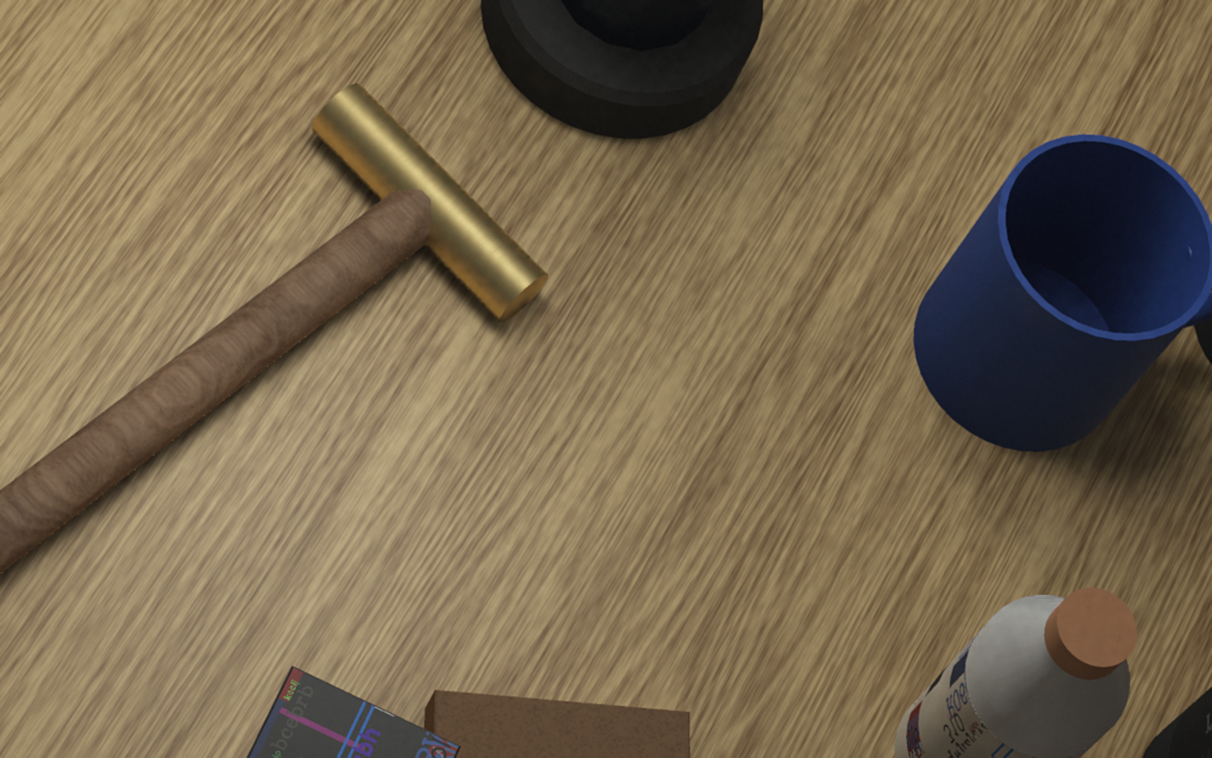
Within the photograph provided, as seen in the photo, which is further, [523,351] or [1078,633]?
[523,351]

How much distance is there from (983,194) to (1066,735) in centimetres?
29.9

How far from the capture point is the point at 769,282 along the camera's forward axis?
1372mm

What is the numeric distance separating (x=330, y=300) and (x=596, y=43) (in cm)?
16.1

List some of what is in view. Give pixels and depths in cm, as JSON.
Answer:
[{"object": "bottle", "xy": [1029, 683], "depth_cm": 119.2}]

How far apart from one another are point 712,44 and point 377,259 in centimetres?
17.4

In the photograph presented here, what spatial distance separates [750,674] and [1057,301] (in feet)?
0.731

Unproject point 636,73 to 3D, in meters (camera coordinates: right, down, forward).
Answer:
(0.013, -0.124, 1.359)

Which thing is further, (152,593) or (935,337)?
(935,337)

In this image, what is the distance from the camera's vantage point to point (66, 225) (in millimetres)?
1308

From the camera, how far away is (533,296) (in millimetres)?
1337

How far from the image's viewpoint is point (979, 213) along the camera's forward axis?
141.1 cm

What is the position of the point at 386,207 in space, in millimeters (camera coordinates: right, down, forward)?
(-87, -68, 1318)

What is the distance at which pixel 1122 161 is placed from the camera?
132.3cm

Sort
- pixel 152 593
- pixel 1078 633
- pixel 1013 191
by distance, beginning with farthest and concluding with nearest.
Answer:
pixel 1013 191 → pixel 152 593 → pixel 1078 633

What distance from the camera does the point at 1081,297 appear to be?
1.400m

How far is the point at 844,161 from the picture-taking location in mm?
1407

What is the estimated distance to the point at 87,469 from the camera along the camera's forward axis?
123.9cm
